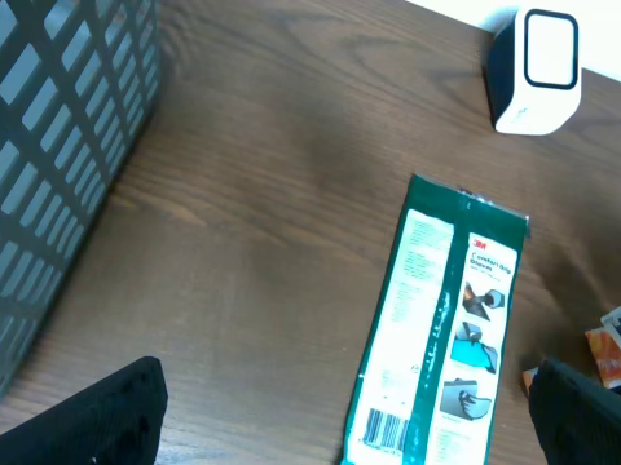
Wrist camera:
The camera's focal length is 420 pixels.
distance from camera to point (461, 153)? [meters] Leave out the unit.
0.471
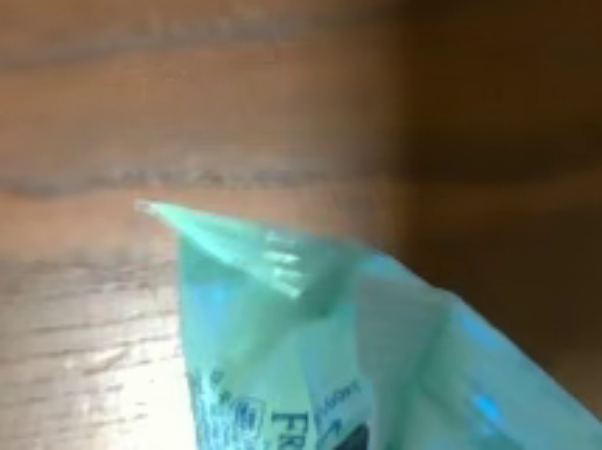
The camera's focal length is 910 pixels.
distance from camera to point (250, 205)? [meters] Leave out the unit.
0.197
